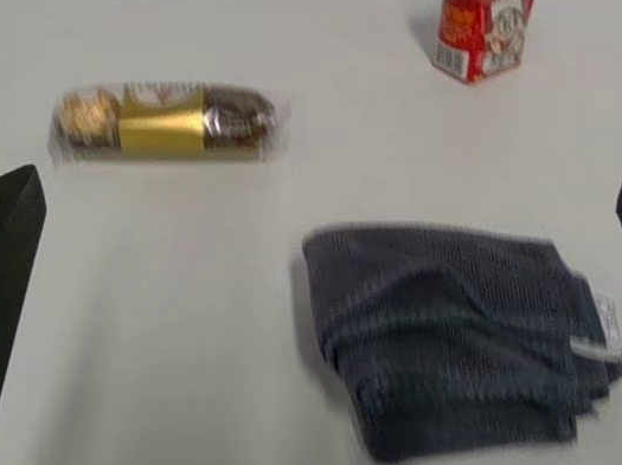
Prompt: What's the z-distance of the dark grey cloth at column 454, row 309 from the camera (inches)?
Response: 10.5 inches

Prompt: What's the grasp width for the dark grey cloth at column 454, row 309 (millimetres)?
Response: 101 millimetres

